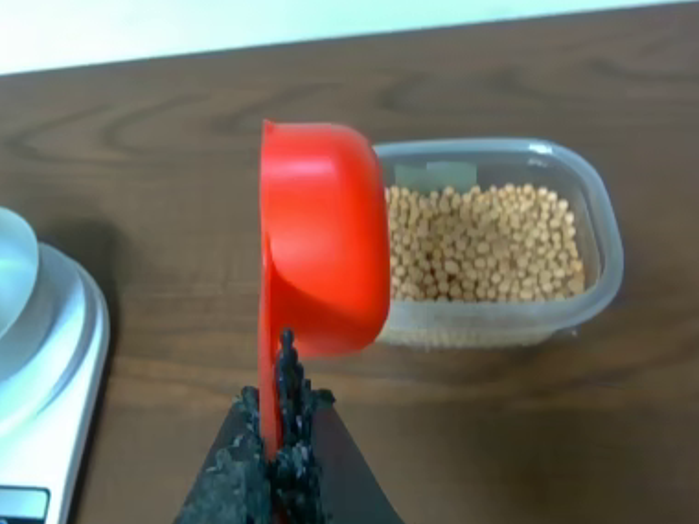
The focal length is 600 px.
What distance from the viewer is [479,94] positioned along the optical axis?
49.2cm

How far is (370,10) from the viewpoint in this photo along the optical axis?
52.7cm

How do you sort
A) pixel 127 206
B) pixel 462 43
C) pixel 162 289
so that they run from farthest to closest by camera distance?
pixel 462 43 → pixel 127 206 → pixel 162 289

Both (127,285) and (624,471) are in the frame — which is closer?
(624,471)

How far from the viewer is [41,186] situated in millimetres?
468

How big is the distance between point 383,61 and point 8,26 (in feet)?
1.153

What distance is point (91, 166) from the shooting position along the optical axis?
476mm

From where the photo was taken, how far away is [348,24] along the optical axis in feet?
1.764

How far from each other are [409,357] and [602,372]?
10.6 centimetres

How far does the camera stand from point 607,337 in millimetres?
371

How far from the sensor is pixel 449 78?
504mm

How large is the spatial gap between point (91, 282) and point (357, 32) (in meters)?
0.330

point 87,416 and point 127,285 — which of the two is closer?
point 87,416

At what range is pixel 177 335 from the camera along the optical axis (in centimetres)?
38.4

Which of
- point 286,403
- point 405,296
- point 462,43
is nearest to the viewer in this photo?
point 286,403

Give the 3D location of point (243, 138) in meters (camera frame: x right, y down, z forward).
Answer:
(-0.088, -0.102, 0.482)

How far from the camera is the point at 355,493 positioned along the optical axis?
69 millimetres

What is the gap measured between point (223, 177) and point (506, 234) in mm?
220

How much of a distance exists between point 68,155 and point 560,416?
0.420m

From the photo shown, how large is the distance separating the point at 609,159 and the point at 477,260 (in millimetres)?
174

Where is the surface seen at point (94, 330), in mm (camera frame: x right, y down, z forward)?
(-161, 43, 361)

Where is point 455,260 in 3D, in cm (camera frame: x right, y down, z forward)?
(5.7, -0.1, 33.9)

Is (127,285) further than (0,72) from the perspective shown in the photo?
No
